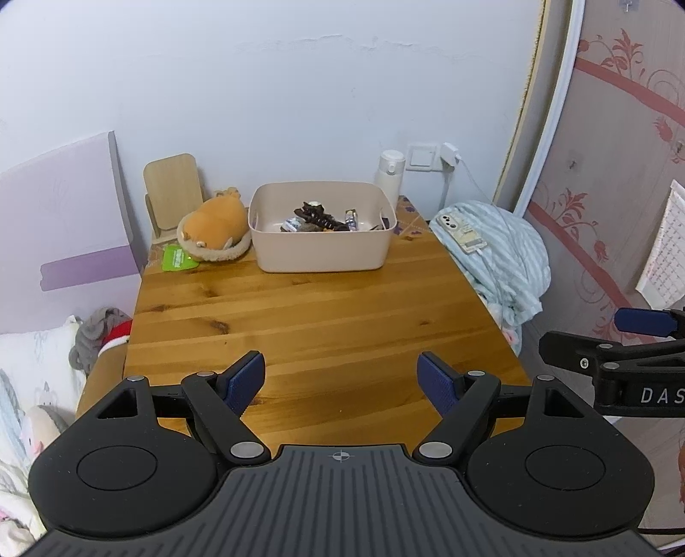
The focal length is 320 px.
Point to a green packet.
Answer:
(179, 259)

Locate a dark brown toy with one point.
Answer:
(318, 217)

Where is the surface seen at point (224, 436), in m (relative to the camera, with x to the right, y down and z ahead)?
(-0.029, 0.035, 0.065)

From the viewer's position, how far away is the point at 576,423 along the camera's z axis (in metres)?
0.060

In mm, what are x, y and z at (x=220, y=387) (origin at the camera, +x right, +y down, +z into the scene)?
(-43, 34, 98)

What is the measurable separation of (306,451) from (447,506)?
0.104 ft

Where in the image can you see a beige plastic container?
(325, 257)

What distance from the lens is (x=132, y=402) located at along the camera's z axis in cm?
7.8

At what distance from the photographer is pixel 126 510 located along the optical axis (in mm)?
36

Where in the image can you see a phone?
[465, 234]

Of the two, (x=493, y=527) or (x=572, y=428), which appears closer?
(x=493, y=527)

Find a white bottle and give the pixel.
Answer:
(389,174)

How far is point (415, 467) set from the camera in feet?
0.184

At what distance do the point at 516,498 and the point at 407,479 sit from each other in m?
0.022

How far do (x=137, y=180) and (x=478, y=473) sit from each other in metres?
0.869

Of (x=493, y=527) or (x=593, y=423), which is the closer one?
(x=493, y=527)

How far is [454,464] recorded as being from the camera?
0.058 metres

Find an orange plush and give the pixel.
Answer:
(213,225)

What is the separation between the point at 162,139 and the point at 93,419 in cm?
77.0

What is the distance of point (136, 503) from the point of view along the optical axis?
0.039 metres

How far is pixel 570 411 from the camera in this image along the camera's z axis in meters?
0.069

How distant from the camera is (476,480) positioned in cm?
5.0

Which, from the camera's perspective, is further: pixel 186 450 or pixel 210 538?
pixel 186 450
